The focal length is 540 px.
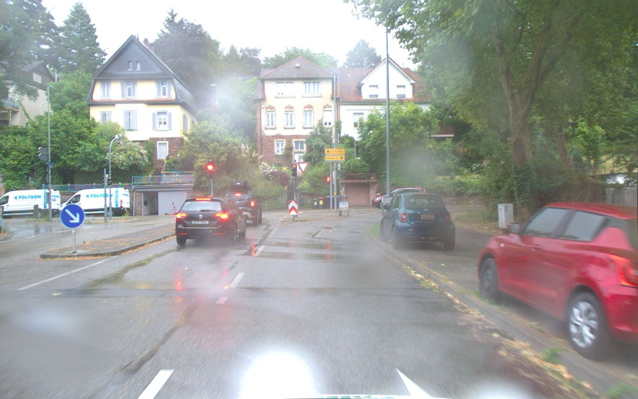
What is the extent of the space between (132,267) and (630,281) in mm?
11908

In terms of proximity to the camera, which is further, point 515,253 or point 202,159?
point 202,159

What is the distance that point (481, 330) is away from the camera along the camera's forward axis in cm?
621

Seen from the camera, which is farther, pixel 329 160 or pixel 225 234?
pixel 329 160

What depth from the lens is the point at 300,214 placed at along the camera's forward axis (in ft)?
97.3

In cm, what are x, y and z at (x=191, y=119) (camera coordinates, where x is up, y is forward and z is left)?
(877, 6459, 1595)

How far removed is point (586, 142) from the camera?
53.2 metres

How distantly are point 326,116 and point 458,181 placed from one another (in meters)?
16.7

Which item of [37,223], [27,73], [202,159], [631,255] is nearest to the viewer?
[631,255]

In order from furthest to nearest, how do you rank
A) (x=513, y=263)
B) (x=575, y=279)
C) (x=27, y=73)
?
(x=27, y=73) → (x=513, y=263) → (x=575, y=279)

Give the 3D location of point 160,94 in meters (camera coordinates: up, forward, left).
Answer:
(10.67, 58.95, 18.00)

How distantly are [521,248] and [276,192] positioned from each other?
45.2m

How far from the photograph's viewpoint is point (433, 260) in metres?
11.9

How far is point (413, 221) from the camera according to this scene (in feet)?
47.1

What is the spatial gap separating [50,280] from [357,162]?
41.8 metres

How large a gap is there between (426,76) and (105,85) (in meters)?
45.1

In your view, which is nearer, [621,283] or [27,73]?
[621,283]

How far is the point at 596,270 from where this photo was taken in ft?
16.7

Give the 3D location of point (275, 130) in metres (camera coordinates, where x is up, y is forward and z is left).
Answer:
(6.92, 59.33, 5.37)

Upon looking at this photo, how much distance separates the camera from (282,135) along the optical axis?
59337 mm

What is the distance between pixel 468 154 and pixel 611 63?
34835 mm

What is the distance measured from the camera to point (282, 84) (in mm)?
59570

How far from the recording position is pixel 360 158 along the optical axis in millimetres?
54672
